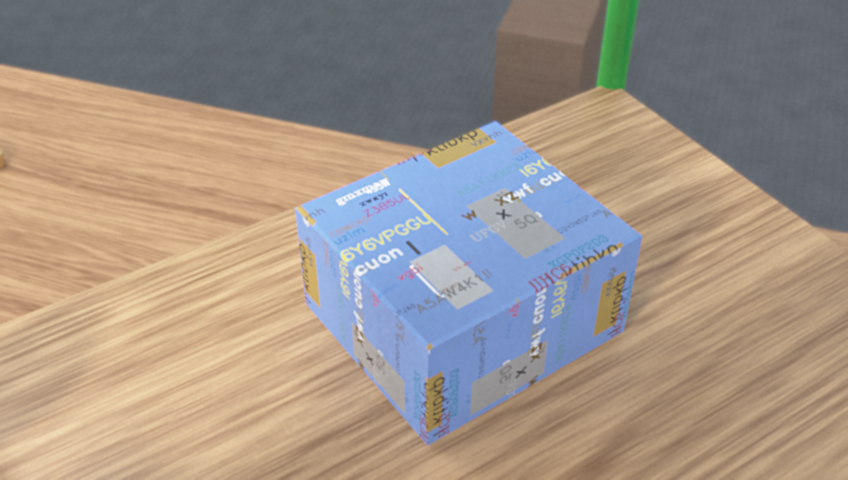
Is the surface at (349, 87) in front of the box at (465, 275), as seen from the camera?

No

depth of the surface at (790, 259)
Report lengths in inches. Number only.

11.6

What's the camera's distance to the surface at (79, 259) (inches)? Number only.

24.0

The surface at (146, 340): more than 20 inches from the lens or not?

No

Which one is more in the foreground, the surface at (835, 283) or the surface at (156, 255)?

surface at (835, 283)

distance from camera to the surface at (684, 321) (inches)? Number only.

10.9

If you measured straight from the box at (465, 275) to the surface at (146, 340) with a ruler, what would you get (inches)? Number only.

3.6

Between the surface at (156, 255) and the surface at (79, 259), how far is it (inches)? Number only.

1.8

